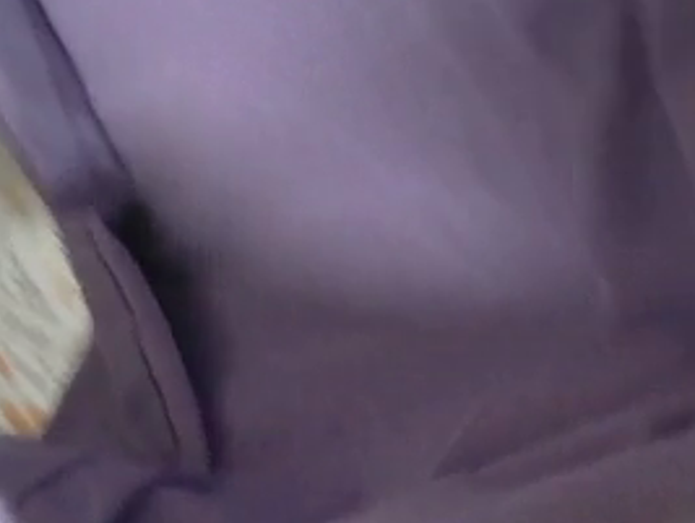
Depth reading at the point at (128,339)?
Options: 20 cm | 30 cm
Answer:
30 cm
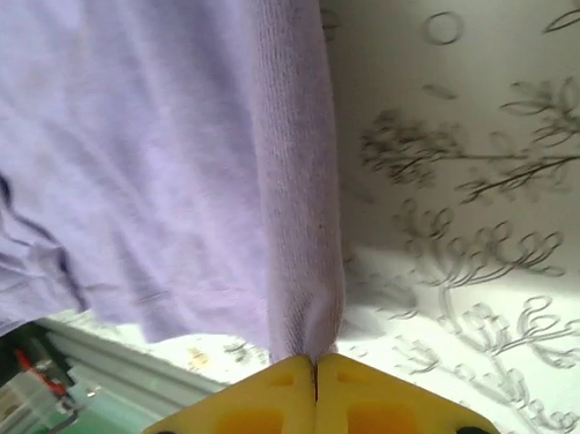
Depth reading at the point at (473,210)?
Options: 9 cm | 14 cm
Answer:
9 cm
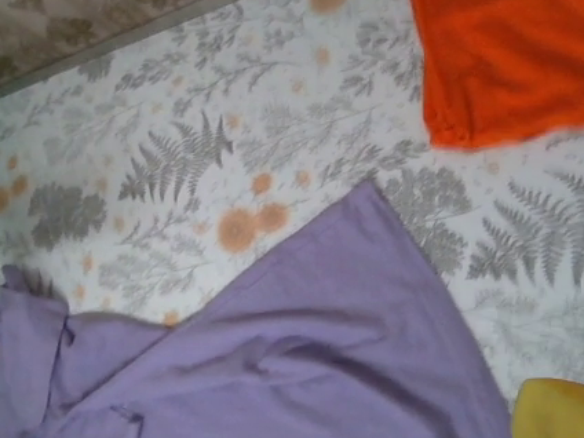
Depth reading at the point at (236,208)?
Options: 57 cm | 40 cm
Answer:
57 cm
